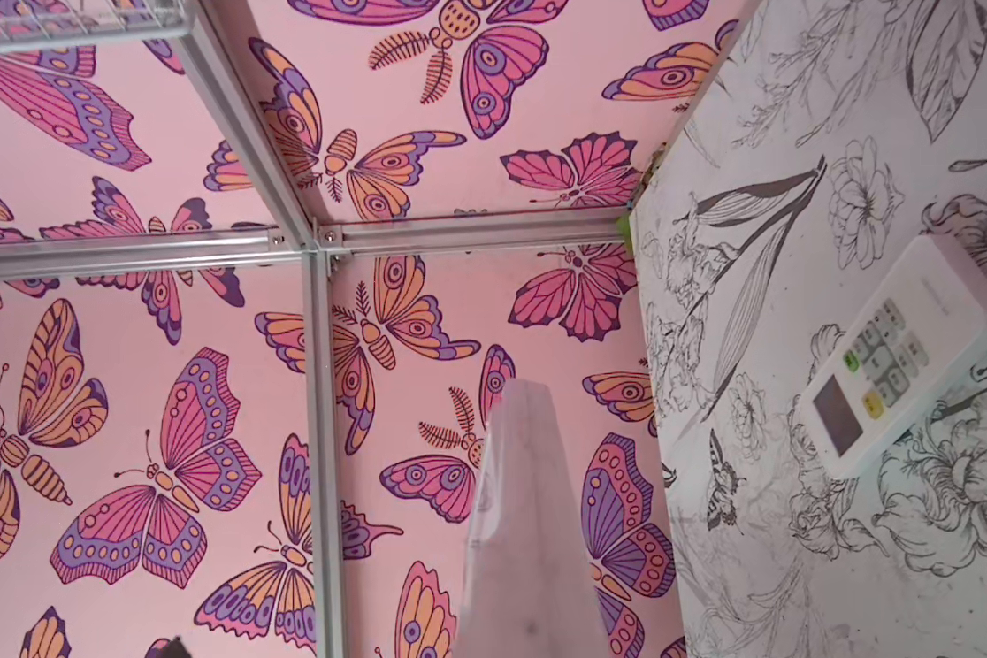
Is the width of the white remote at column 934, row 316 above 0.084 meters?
no

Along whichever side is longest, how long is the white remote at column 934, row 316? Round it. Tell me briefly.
Approximately 0.13 meters.

